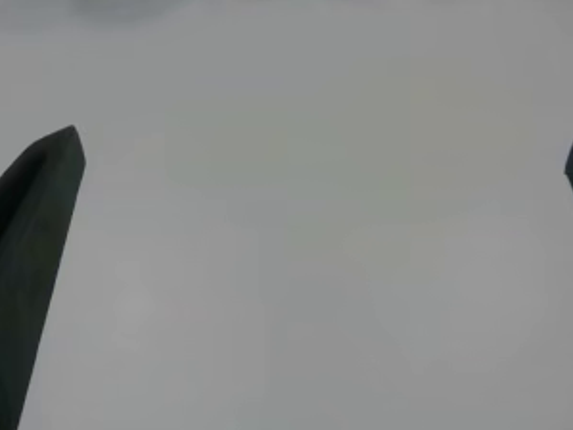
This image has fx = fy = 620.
### Of the surface at x=79, y=104 and the surface at x=504, y=419, which is a longer way from the camera?
surface at x=79, y=104

### The surface at x=345, y=375 and the surface at x=468, y=77: which one is nearer to the camera?
surface at x=345, y=375

### Q: distance between the surface at x=504, y=419 and the surface at x=79, y=104, in inches? Roughly is fine.
11

### Depth-wise, the surface at x=566, y=6 or the surface at x=564, y=279: which comes first?
surface at x=564, y=279

### How far apart are the surface at x=468, y=77 and the surface at x=564, y=279 in real space, point to point, in inches? Roughly is fine.
6

### Any idea how far the surface at x=566, y=6 is from the surface at x=527, y=235, in inches? Roughly is fine.
9

### Along the viewing direction, how far away is the surface at x=527, y=235, in inches? Roughly is fine.
12

